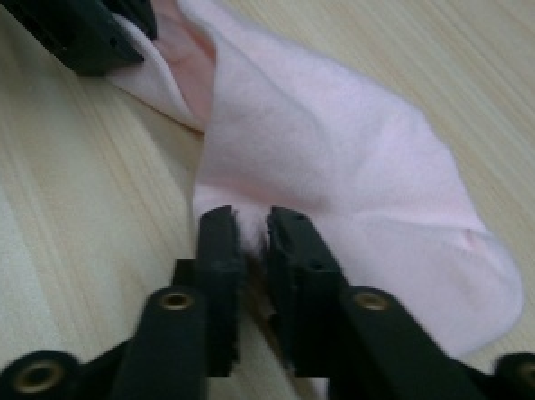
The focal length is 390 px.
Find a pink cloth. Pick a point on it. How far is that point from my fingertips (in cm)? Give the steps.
Where the fingertips would meet: at (248, 238), depth ≈ 11.2 cm
Pink cloth: at (323, 148), depth ≈ 9.6 cm
Ahead = object depth - fingertip depth = 9.6 - 11.2 = -1.6 cm
Right of the fingertips ≈ 1.7 cm
Down from the fingertips ≈ -2.3 cm
Distance = √(ahead² + right² + down²) = √((-1.6)² + 1.7² + (-2.3)²) = 3.3 cm
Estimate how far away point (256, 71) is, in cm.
10.3
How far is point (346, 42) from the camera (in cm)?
14.8
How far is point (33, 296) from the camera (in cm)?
10.7
